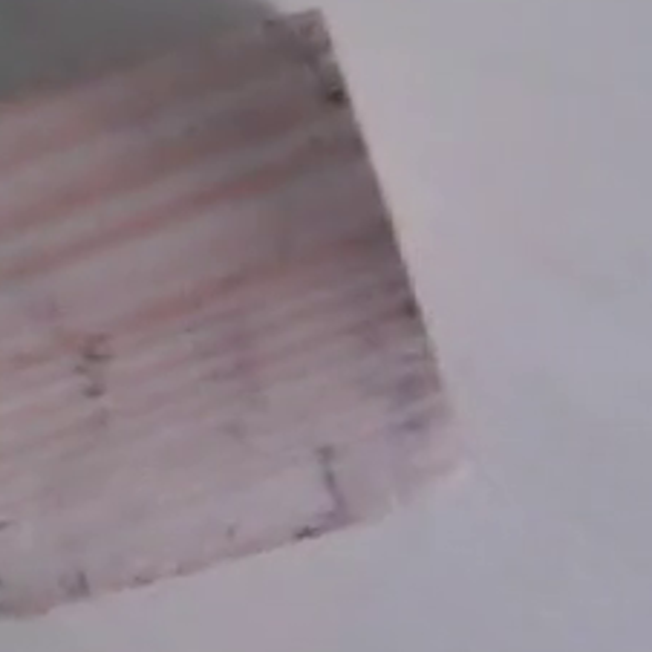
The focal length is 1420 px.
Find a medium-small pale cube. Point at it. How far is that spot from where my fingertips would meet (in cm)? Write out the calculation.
Where the fingertips would meet: at (213, 529), depth ≈ 12.0 cm
Medium-small pale cube: at (163, 318), depth ≈ 14.0 cm
Forward = object depth − fingertip depth = 14.0 − 12.0 = 2.0 cm
Right of the fingertips ≈ -0.5 cm
Down from the fingertips ≈ -1.5 cm
Total distance = √(forward² + right² + down²) = √(2.0² + (-0.5)² + (-1.5)²) = 2.5 cm
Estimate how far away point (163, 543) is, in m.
0.139
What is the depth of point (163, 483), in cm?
13.9
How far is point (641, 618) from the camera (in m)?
0.186
